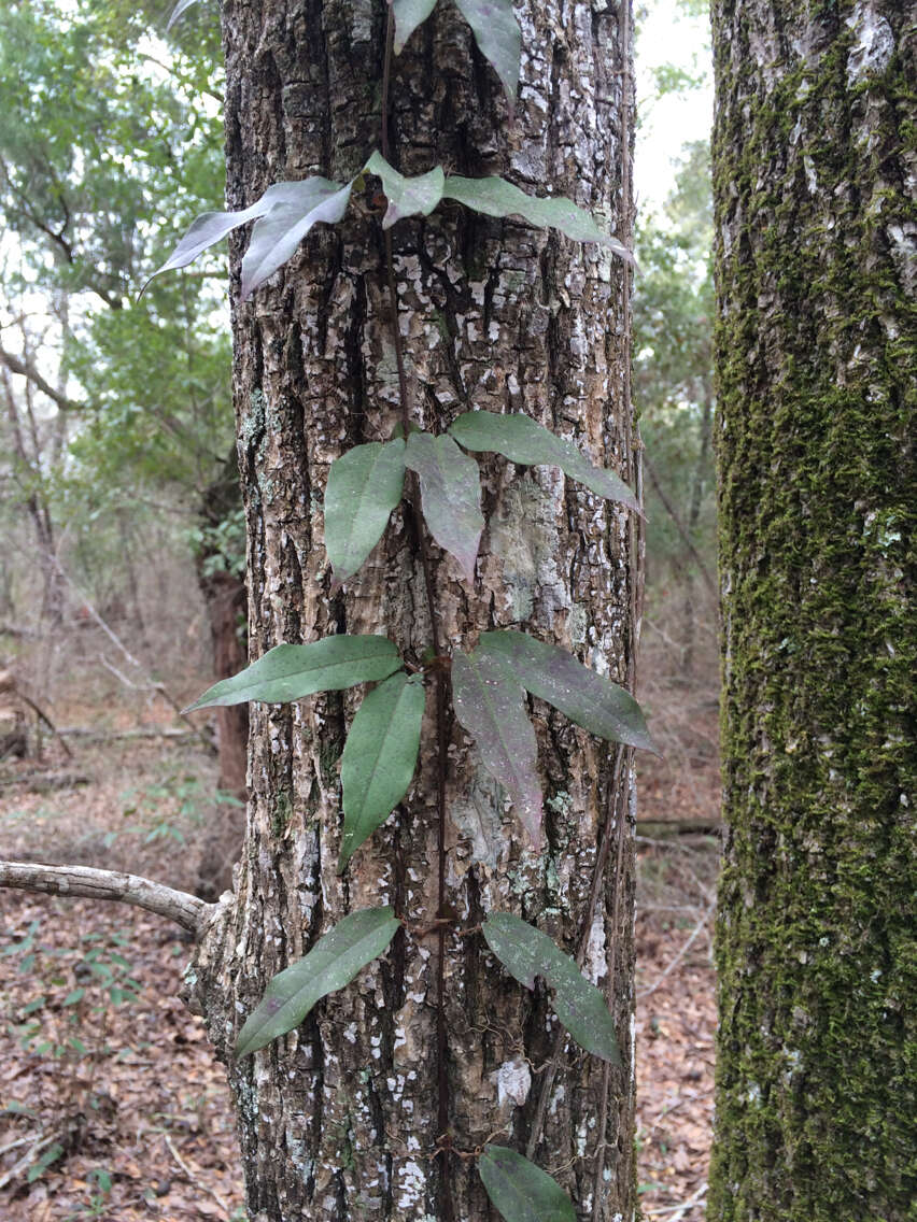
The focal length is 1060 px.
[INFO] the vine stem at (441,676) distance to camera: 60 cm
